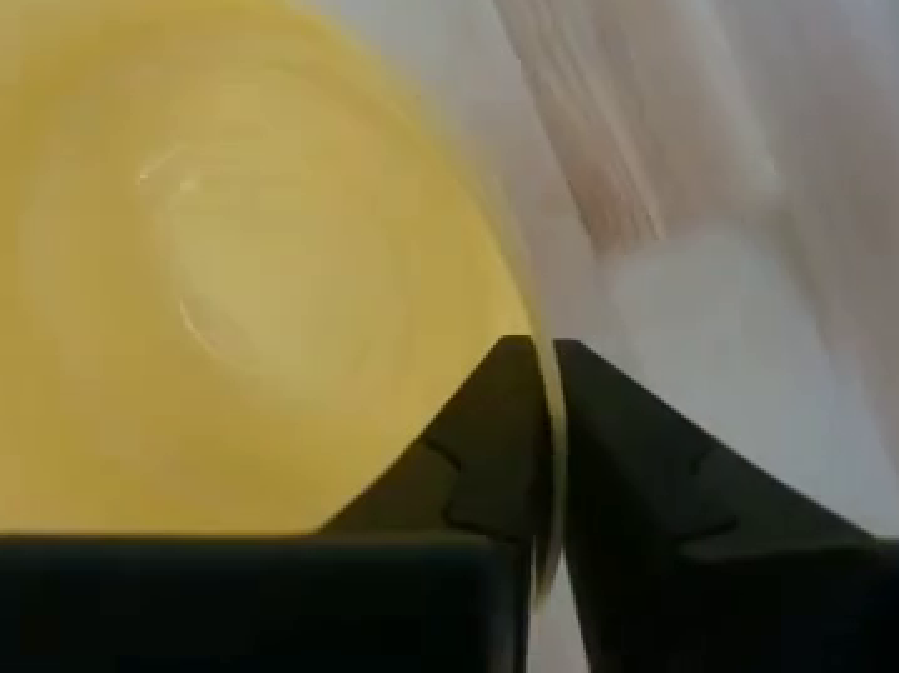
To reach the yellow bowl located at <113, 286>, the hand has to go left.
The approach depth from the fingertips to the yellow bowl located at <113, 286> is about 3.7 centimeters.
